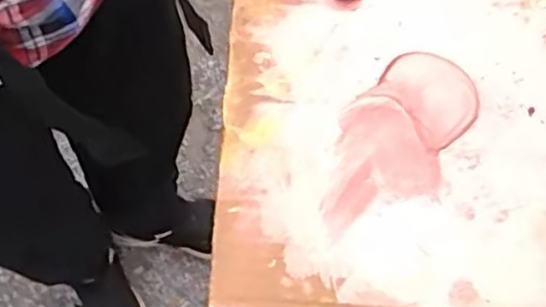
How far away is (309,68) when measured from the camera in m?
0.336

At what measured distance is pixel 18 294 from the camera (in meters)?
1.042

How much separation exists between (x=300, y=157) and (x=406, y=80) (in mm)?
65

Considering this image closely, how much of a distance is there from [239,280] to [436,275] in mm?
92

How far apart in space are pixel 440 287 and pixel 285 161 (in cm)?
9.3

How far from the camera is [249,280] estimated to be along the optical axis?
31.5 cm

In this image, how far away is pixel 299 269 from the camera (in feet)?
1.043

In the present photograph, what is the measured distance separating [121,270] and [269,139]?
0.748m

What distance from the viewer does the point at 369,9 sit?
346 millimetres

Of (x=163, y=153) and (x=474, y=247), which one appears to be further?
(x=163, y=153)

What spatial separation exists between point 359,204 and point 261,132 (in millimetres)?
58

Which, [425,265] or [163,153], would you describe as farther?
[163,153]

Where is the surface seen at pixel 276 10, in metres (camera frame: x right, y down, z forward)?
(0.002, -0.071, 0.339)

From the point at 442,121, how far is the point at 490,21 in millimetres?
59

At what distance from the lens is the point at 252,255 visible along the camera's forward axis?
31.8cm

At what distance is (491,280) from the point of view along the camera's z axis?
323 mm

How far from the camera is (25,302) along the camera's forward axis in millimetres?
1040

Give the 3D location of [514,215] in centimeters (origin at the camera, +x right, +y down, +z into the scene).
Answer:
(11.5, 3.0, 33.0)

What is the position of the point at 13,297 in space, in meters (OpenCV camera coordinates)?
(-0.401, 0.222, 1.041)

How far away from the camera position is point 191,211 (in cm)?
101.6
